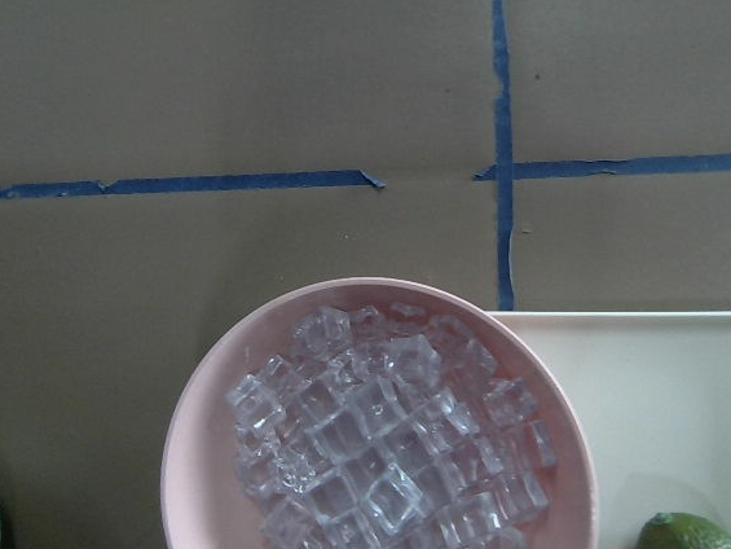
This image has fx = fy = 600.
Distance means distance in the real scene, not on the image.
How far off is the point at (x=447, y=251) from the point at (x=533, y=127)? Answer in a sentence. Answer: The 3D distance between the point at (x=533, y=127) and the point at (x=447, y=251) comes to 3.7 inches.
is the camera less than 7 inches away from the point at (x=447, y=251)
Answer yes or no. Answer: no
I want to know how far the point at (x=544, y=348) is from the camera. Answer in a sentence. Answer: From the lens, the point at (x=544, y=348) is about 14.2 inches away.
